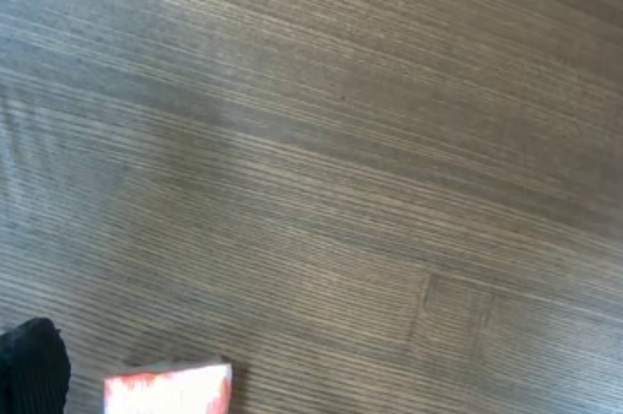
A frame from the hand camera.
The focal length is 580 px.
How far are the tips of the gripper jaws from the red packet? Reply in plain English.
Something like 17.6 cm.
